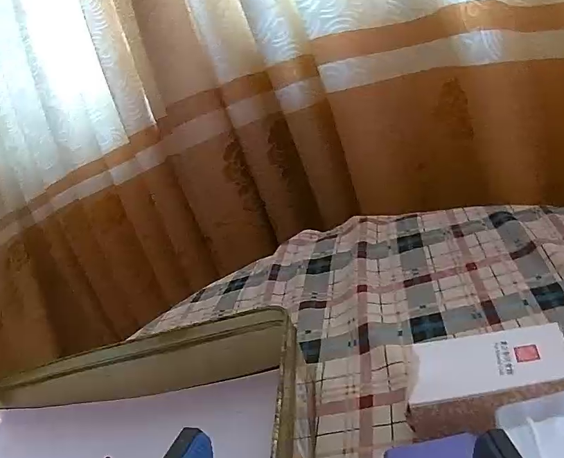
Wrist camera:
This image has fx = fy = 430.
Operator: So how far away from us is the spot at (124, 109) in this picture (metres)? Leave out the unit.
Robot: 0.646
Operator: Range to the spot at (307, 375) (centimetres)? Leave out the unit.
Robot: 21.2
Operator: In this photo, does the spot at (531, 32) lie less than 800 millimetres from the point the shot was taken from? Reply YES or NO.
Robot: YES
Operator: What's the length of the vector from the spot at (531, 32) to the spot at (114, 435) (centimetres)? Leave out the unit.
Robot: 51.2
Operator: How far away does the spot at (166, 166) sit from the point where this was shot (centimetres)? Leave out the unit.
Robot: 68.0
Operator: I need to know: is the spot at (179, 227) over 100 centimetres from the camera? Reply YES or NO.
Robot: NO
